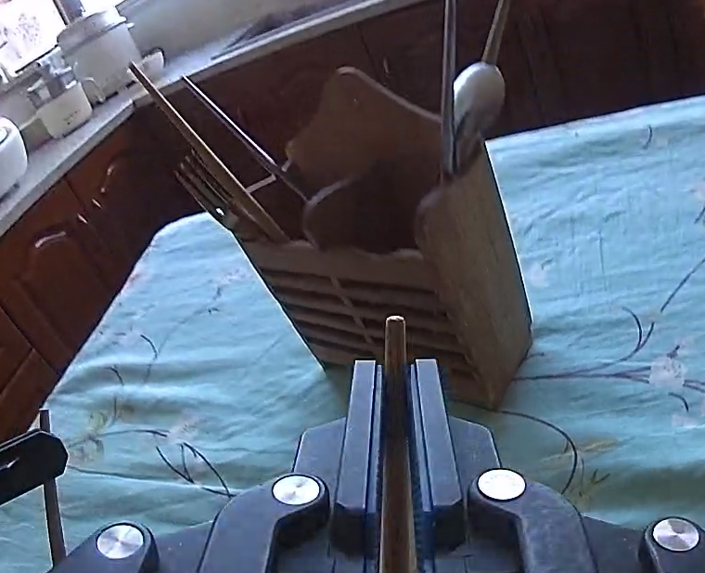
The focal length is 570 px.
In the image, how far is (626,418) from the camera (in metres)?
0.273

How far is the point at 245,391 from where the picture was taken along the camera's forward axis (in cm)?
41.8

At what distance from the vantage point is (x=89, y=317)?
1.298 metres

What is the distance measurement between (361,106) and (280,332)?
0.707ft

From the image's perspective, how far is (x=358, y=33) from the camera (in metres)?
1.233

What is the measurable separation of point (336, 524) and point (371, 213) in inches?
9.72

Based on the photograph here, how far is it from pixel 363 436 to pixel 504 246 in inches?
8.81

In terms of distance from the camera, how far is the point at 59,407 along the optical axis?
1.654 feet

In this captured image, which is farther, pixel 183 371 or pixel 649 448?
pixel 183 371

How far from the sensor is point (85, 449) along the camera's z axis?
1.433 ft

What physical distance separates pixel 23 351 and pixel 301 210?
104.4 centimetres

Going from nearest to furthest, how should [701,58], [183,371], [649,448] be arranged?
[649,448]
[183,371]
[701,58]

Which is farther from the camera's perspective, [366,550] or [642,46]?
[642,46]

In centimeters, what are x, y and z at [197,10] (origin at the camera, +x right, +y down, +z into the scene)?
(-57.1, -96.8, 181.9)

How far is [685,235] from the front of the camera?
0.345 m

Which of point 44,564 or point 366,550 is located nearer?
point 366,550

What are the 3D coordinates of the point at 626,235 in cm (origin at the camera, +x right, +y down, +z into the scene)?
(19.4, -3.3, 37.2)

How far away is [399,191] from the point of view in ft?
1.037

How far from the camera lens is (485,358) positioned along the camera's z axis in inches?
11.87

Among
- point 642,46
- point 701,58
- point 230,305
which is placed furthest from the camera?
point 642,46

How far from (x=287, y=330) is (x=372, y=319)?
5.89 inches

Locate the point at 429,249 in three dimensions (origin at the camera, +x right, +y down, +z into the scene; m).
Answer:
(0.034, -0.016, 0.254)

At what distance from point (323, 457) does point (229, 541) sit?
0.088ft
